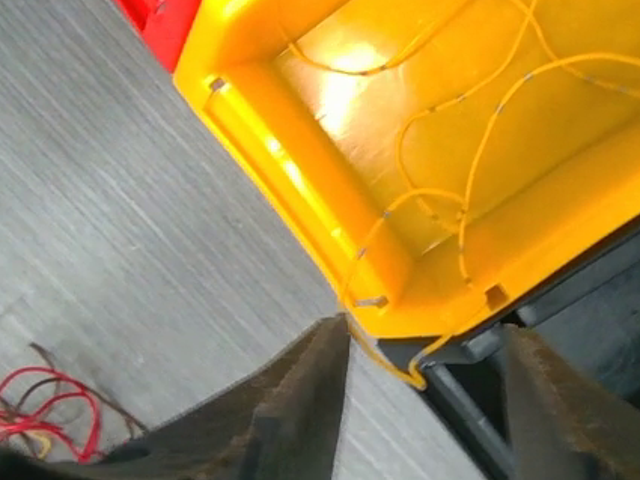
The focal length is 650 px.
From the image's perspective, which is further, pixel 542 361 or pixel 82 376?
pixel 82 376

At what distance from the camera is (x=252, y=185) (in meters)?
0.28

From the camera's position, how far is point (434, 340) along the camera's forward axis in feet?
0.69

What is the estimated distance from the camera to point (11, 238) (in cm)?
31.4

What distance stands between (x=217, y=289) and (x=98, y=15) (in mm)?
120

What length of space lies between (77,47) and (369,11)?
12.0cm

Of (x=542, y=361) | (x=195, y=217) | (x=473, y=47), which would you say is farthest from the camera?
(x=195, y=217)

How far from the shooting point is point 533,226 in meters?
0.20

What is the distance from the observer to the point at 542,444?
0.271 ft

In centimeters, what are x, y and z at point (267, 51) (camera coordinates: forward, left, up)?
(24.7, 1.8, 6.9)

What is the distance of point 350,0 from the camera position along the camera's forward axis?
25.2 cm

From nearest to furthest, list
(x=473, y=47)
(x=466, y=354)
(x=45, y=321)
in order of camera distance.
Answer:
(x=466, y=354), (x=473, y=47), (x=45, y=321)

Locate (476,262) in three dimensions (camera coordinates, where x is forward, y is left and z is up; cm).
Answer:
(21.3, -5.3, -0.8)

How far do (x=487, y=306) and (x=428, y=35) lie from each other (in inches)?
4.51

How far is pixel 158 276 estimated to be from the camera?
0.30 meters

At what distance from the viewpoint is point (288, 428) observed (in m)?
0.09

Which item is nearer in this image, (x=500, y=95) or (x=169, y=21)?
(x=169, y=21)

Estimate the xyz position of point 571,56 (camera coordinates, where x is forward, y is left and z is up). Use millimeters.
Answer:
(240, -97, 71)

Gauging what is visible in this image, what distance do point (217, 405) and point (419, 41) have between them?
19.1cm

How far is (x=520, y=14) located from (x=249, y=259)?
151 mm

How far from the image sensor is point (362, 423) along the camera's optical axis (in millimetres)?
301

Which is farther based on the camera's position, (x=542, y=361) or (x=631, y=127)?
(x=631, y=127)

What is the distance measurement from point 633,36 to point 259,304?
0.624 ft
